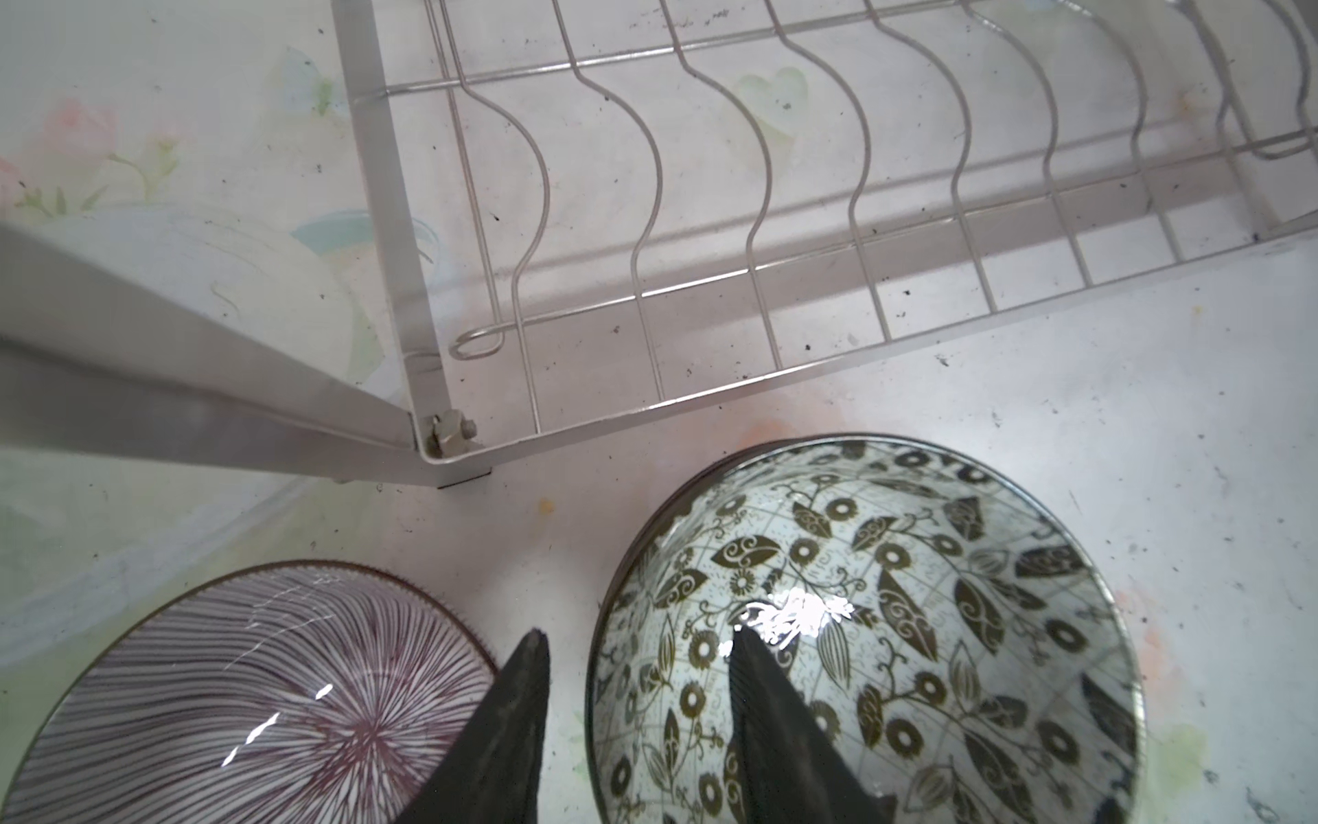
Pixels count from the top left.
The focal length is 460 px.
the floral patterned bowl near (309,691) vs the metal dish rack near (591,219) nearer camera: floral patterned bowl
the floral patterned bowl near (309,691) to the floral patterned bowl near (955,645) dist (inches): 7.6
